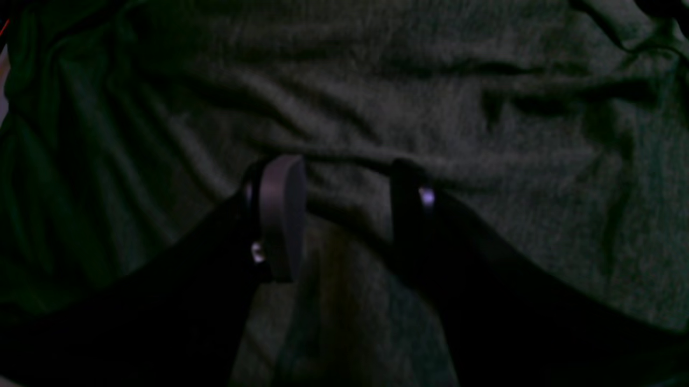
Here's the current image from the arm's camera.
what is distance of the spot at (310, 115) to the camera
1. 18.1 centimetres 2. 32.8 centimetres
1
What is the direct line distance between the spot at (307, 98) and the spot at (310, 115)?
1.2 centimetres.
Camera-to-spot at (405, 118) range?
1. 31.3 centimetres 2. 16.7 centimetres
2
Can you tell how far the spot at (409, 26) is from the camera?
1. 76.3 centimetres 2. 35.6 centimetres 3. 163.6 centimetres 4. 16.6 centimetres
4
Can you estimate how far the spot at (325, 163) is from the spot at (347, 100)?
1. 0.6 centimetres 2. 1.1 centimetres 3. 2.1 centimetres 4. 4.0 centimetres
4
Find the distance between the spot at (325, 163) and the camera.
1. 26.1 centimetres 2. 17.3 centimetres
2
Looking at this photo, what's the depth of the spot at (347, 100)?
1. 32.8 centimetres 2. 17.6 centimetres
2
